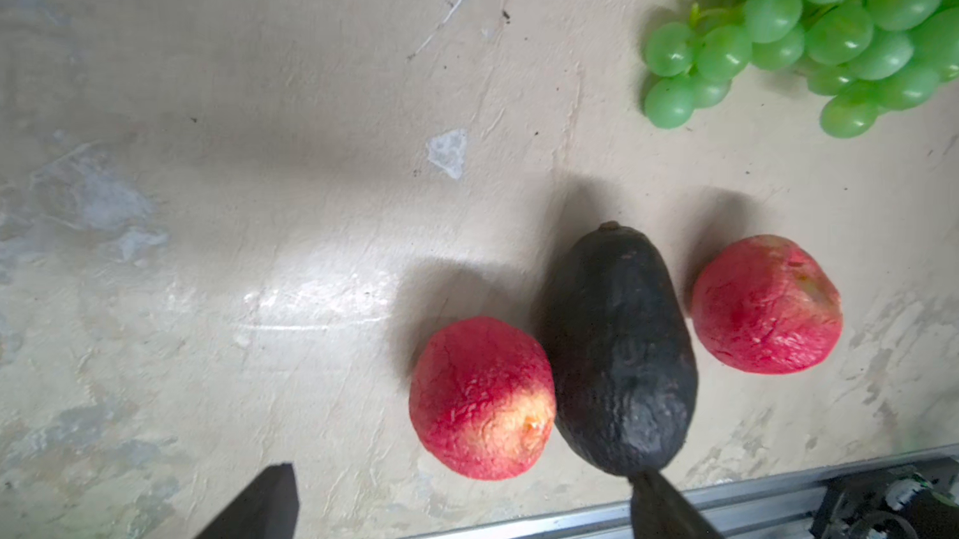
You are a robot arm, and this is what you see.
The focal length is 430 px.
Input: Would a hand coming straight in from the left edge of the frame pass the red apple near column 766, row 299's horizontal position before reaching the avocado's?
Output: no
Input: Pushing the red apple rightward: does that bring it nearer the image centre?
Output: no
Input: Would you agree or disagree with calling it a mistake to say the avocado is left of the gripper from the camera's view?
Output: agree
